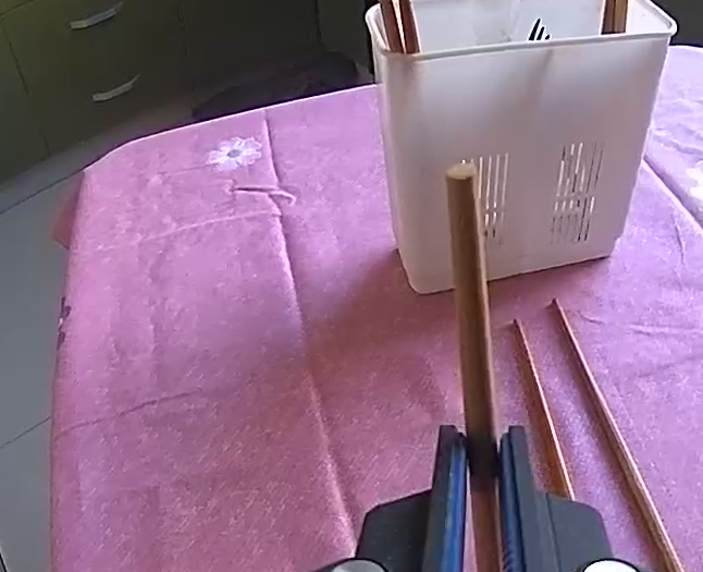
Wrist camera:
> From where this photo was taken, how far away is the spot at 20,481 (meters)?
about 1.149 m
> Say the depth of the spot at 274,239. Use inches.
about 17.2 in
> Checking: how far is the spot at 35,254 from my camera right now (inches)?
about 62.2 in
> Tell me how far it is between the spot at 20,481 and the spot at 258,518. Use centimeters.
about 107.1 cm
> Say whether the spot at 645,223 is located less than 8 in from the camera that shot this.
no
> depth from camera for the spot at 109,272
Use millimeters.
about 434 mm
